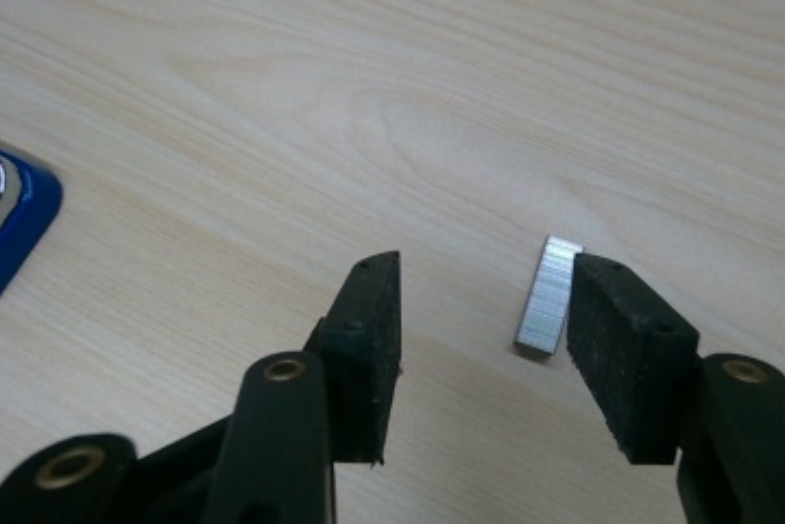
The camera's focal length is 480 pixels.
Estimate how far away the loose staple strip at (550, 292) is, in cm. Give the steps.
Physical span: about 3.6 cm
Endpoints: (534, 347), (567, 240)
Span in pixels = sqrt((567 - 534)^2 + (347 - 240)^2) = 112 px
Distance = focal length * physical span / span in pixels = 480 * 3.6 / 112 = 15.4 cm
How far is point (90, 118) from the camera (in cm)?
18.2
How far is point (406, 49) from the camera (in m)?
0.183
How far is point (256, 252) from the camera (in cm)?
16.4
